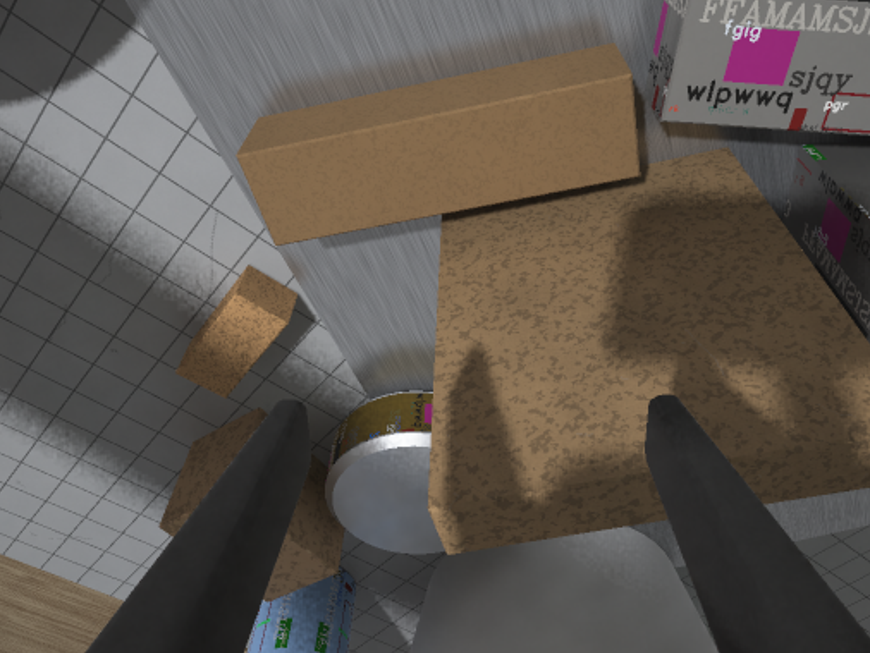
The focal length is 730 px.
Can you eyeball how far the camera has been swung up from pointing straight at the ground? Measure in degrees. 37
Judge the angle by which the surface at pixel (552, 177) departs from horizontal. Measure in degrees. 0
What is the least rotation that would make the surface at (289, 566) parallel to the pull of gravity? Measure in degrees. 90
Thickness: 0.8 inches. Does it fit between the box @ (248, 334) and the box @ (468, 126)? yes
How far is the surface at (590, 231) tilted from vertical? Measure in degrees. 0
